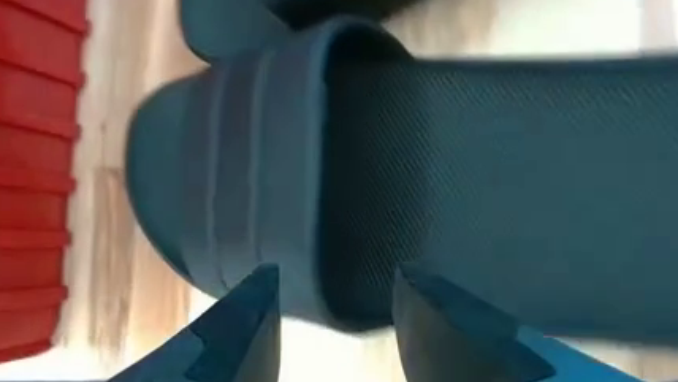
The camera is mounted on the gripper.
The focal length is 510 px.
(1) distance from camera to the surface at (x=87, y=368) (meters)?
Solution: I'd say 0.272 meters.
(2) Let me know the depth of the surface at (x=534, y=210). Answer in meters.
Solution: It's about 0.155 meters away.
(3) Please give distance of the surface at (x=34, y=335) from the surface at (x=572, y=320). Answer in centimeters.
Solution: Roughly 26.8 centimeters.
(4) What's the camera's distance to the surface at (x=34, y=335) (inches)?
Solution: The surface at (x=34, y=335) sits about 10.6 inches away.
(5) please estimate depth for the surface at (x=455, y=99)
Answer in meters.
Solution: It's roughly 0.164 meters from the lens.
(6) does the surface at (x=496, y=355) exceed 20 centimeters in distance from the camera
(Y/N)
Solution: N
